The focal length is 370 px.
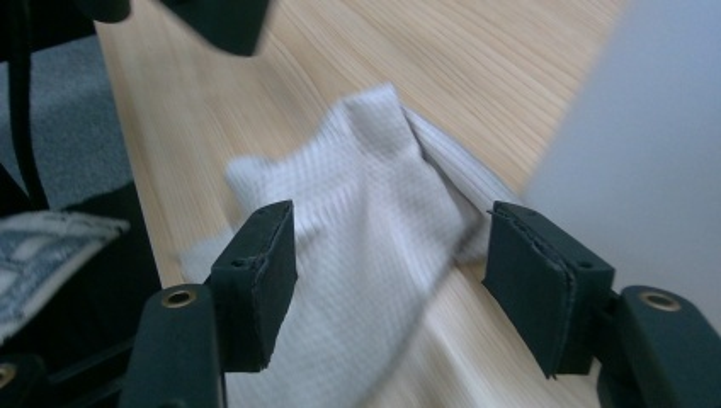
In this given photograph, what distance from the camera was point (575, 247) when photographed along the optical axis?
73mm

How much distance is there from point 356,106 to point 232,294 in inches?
4.37

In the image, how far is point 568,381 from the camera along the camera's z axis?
0.132m

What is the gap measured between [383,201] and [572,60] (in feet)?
0.581

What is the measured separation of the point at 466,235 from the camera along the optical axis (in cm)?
15.7

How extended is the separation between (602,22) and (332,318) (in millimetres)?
283

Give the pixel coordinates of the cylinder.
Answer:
[647,153]

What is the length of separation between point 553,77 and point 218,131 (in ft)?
0.685

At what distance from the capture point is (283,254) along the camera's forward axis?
8.3 centimetres

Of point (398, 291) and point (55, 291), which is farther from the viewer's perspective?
point (55, 291)

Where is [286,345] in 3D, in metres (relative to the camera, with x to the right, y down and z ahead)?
(-0.028, 0.054, 0.141)

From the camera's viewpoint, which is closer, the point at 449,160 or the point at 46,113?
the point at 449,160

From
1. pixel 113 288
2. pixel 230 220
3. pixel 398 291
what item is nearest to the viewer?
pixel 398 291

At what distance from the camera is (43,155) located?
1127 mm

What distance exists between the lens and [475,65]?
0.794 feet

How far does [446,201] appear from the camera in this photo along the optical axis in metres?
0.158

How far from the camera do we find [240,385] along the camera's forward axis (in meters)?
0.135

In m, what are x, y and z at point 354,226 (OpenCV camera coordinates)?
(-0.002, 0.009, 0.148)
